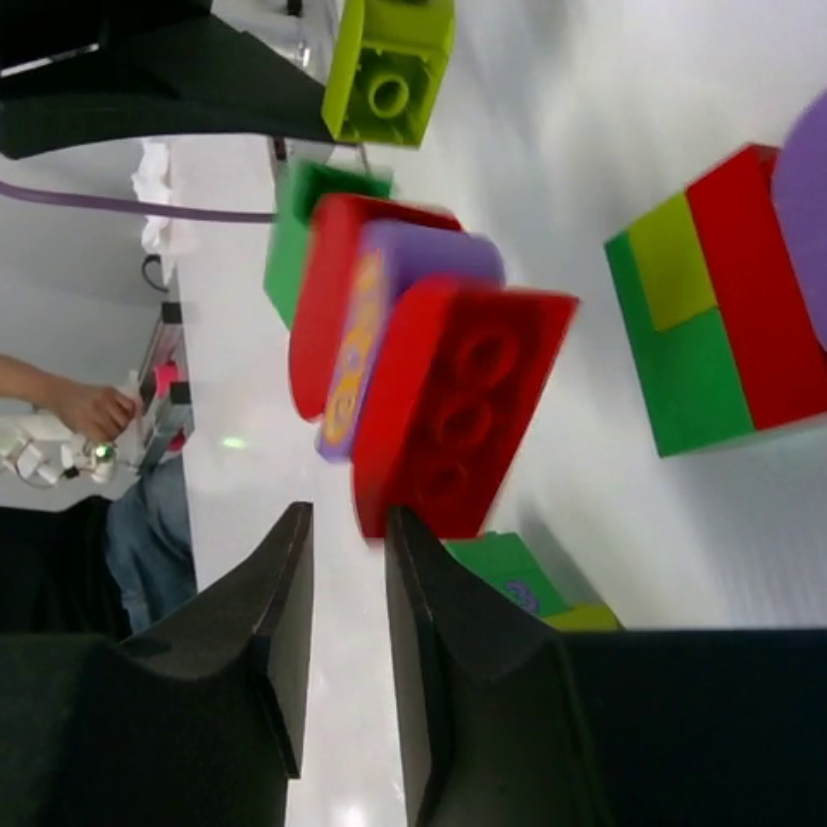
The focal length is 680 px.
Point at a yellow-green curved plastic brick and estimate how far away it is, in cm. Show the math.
Position in the image: (395, 43)
Edges: (335, 57), (441, 80)
Size in the image = √((441 - 335)² + (80 - 57)²) = 108 px
Physical size ≈ 3.5 cm
Distance from the camera = focal length · physical size / size in the image = 680 · 3.5 / 108 = 22.0 cm
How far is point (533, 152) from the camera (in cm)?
26.1
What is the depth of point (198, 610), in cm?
8.9
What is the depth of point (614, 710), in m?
0.03
